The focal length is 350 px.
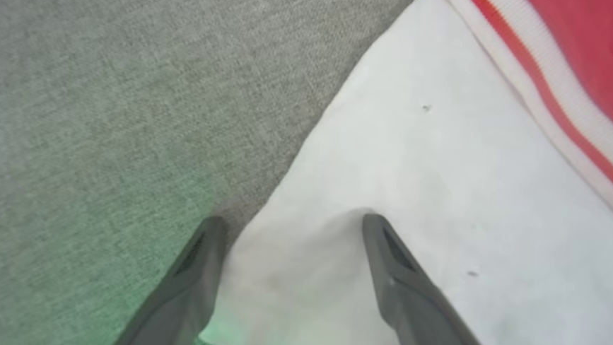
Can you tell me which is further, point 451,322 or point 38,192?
point 38,192

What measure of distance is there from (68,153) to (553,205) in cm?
15.2

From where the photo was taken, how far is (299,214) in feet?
0.336

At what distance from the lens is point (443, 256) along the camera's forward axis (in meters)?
0.105

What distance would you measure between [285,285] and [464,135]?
0.073m

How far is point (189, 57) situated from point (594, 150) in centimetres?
13.3

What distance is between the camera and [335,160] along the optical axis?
0.347ft

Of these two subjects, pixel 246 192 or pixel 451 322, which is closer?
pixel 451 322

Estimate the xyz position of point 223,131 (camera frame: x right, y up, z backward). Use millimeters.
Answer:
(-26, 13, -108)

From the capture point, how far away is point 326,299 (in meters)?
0.100

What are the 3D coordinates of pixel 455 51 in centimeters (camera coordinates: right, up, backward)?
(4.9, 4.0, -11.7)

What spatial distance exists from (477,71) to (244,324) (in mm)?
109

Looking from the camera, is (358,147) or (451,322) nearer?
(451,322)

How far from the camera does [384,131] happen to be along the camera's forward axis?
10.8 cm

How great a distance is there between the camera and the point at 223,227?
3.93 inches

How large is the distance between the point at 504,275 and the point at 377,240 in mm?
47

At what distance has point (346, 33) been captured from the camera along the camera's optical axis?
0.115 meters

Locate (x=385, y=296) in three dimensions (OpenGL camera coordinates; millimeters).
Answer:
(19, -30, -83)

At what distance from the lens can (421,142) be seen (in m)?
0.109

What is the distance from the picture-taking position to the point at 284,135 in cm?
11.0
